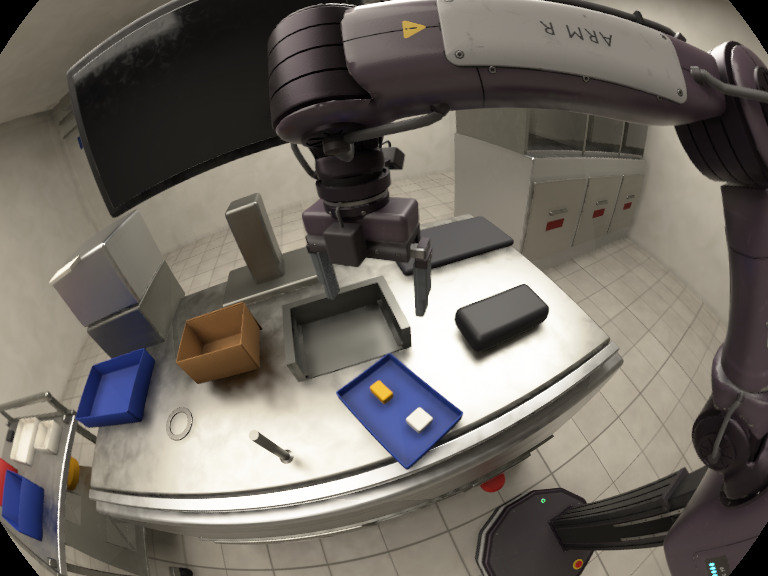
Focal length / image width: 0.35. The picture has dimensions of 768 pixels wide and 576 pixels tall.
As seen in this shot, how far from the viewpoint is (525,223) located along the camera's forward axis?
1717 mm

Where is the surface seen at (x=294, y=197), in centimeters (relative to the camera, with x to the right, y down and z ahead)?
(-135.9, -137.4, 380.7)

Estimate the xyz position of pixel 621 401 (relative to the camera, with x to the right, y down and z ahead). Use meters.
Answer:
(1.511, 0.722, 1.144)

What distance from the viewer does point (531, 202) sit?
5.260ft

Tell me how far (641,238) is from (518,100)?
12.351 feet

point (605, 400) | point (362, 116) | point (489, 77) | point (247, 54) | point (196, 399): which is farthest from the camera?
point (605, 400)

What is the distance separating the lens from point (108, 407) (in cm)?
45.9

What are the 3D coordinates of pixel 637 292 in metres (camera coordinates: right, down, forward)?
(2.401, 0.043, 1.770)

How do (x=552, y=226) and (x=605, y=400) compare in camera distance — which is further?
(x=552, y=226)

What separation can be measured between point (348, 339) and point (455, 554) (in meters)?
1.184

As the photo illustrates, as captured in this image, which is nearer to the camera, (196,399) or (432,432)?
(432,432)

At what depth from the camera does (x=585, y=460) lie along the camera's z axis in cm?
96.8

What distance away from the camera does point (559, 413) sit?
0.452 m

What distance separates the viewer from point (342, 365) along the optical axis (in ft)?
1.831

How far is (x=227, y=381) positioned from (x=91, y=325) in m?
0.626

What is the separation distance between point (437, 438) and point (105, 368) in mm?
1047

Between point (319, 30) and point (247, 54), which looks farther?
point (247, 54)

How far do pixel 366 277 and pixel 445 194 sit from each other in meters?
3.192

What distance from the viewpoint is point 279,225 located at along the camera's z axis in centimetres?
342.3

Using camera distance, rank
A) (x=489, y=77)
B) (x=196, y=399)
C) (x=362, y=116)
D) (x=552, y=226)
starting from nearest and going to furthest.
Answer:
(x=489, y=77), (x=362, y=116), (x=196, y=399), (x=552, y=226)

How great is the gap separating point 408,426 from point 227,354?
38.8 centimetres

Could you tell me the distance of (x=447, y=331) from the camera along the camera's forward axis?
1.975ft

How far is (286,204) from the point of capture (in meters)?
3.830
